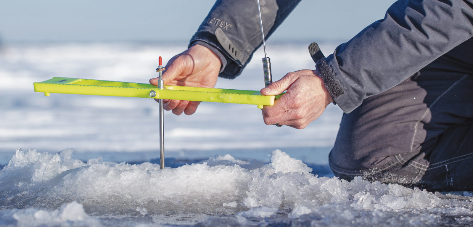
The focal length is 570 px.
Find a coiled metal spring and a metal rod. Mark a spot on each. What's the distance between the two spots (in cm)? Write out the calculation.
Coiled metal spring: pixel (267, 71), depth ≈ 90.1 cm
Metal rod: pixel (161, 116), depth ≈ 89.0 cm
Difference in the image plane ≈ 18.2 cm
Depth difference = 90.1 − 89.0 = 1.1 cm
Distance = √(difference in the image plane² + depth difference²) = √(18.2² + 1.1²) = 18.2 cm
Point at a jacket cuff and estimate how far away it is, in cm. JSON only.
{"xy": [334, 85], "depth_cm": 83.3}
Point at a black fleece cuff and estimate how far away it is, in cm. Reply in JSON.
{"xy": [218, 50], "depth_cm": 104.3}
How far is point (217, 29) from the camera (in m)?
1.02
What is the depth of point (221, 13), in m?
1.04
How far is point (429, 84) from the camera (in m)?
0.94
